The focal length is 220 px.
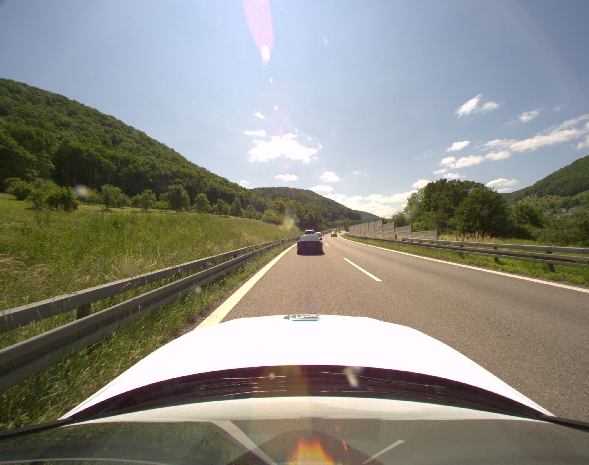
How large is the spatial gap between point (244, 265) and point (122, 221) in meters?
6.44

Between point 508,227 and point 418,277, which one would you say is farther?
point 508,227

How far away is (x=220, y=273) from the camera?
6143 mm

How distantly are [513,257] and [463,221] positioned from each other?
42825mm

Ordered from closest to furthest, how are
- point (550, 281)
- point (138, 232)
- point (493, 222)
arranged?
point (550, 281) < point (138, 232) < point (493, 222)

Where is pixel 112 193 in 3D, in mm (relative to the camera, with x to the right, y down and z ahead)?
(-61053, -12186, 72448)

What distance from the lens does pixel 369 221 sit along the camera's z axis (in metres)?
36.6

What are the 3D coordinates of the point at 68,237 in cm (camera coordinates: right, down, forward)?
(-803, 21, 769)

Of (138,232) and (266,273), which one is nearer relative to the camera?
(266,273)

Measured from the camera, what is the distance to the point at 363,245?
80.9ft

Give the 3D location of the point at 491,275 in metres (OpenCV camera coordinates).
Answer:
(6.37, 1.45, 7.29)

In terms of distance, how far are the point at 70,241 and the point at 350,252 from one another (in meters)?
15.0

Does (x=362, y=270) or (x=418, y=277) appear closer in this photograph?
(x=418, y=277)

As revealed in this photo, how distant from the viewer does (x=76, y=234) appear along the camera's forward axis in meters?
8.03

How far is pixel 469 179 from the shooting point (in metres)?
60.8

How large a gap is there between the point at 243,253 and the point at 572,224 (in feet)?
157

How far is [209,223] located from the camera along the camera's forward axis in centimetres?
1960

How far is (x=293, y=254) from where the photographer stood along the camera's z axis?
15676 millimetres

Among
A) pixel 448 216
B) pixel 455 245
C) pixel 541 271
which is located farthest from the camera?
pixel 448 216

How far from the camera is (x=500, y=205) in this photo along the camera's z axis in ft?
133

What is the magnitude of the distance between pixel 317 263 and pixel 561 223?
44644 mm

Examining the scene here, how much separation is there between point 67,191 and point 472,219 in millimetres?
87216

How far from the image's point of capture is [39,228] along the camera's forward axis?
7281mm
